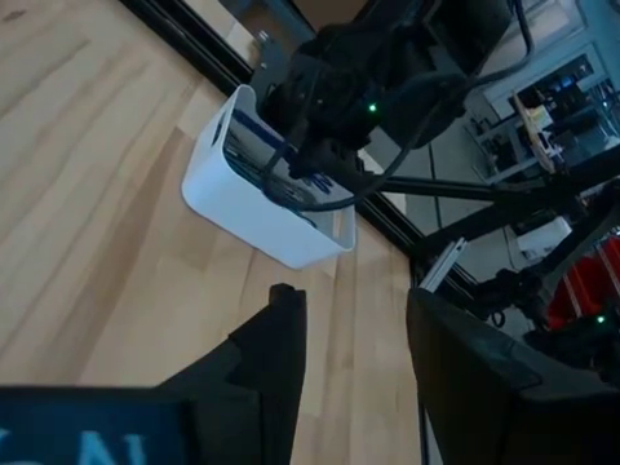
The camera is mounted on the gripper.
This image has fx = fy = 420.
Of the spot at 229,186 and the spot at 478,186, the one in front from the camera's view is the spot at 229,186.
The spot at 262,71 lies at roughly 610 mm from the camera.
The scene depth at the spot at 293,284 is 510 mm.
The spot at 593,124 is at a depth of 4931 mm.
The distance from the camera to the spot at 336,313 is 548 mm.
